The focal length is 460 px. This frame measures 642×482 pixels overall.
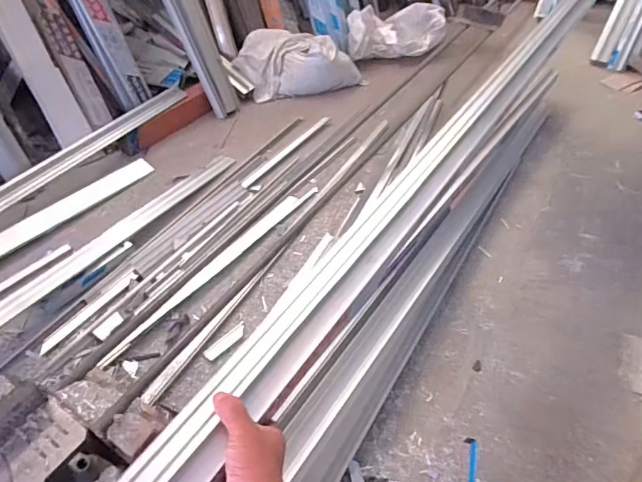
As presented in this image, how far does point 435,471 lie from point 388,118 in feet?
3.771

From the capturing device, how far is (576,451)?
0.862 m

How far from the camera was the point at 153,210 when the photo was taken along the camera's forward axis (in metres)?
1.237

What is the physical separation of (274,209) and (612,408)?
88.7cm

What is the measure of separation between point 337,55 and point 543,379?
4.240 ft

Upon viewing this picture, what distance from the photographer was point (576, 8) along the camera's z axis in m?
1.236

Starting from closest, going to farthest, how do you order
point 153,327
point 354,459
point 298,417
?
point 298,417 → point 354,459 → point 153,327

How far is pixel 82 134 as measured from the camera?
4.634ft

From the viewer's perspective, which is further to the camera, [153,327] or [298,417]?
[153,327]

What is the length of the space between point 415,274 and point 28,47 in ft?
4.228

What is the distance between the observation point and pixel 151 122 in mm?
1439

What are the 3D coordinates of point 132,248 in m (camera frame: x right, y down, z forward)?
(-0.468, 0.018, 1.131)

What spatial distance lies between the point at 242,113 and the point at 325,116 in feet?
0.994

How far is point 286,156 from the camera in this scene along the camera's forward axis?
1.456 metres

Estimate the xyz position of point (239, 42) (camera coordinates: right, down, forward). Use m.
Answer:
(-0.308, -0.754, 1.738)

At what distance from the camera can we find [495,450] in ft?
2.806

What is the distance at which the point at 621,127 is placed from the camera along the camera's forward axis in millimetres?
1688

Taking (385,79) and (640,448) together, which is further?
(385,79)

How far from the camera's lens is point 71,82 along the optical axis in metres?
1.390

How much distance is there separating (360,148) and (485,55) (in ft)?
2.803

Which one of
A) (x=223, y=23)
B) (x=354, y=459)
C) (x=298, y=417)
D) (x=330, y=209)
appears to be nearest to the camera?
(x=298, y=417)

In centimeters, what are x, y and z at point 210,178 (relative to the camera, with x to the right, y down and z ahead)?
(-32.6, -18.2, 134.1)

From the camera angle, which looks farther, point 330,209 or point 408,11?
point 408,11
